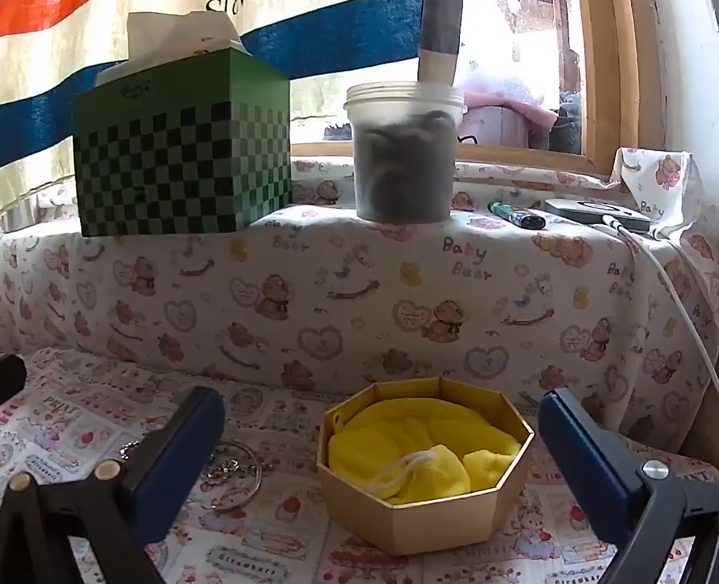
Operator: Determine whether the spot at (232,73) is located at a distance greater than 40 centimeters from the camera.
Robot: No
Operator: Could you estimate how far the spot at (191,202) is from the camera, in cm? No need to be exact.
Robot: 24 centimeters
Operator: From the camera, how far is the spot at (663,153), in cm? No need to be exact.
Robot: 24 centimeters
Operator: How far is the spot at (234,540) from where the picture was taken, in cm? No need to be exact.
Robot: 16 centimeters
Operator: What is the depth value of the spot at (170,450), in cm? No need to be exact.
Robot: 7 centimeters
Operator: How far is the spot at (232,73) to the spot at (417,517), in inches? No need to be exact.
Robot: 11 inches
